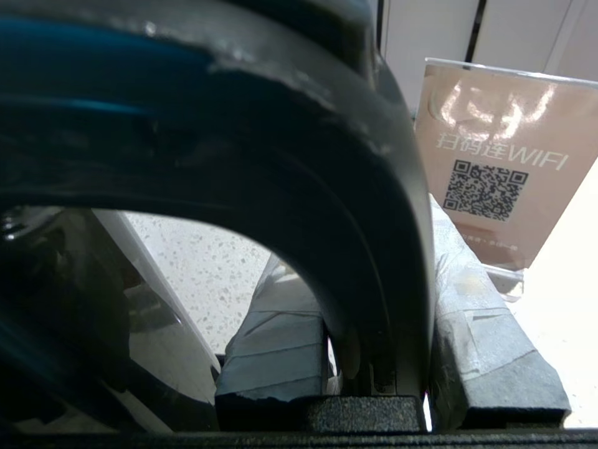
### Please tell me whether pixel (473, 233) or pixel (509, 93) is farther from the camera.
A) pixel (509, 93)
B) pixel (473, 233)
B

### Estimate the distance from the camera to pixel (588, 319).
A) 0.143 m
B) 0.259 m
C) 0.079 m
B

### Identify the one closer to the camera: pixel (477, 35) or pixel (573, 293).
A) pixel (477, 35)
B) pixel (573, 293)
B

### How far off is pixel (569, 183) from whoever took this picture?
A) 0.140 m
B) 0.210 m
B

